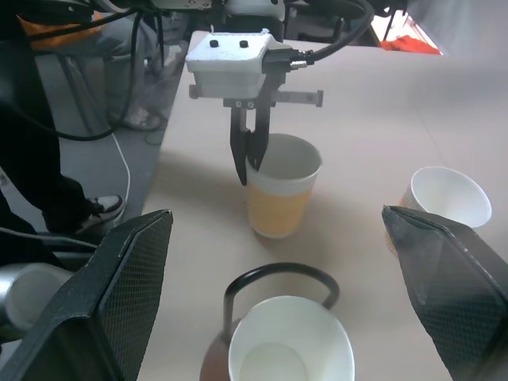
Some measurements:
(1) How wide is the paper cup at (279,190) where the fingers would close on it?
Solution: 6.4 centimeters
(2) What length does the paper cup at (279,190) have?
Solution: 10.7 centimeters
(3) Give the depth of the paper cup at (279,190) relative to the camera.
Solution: 27.9 centimeters
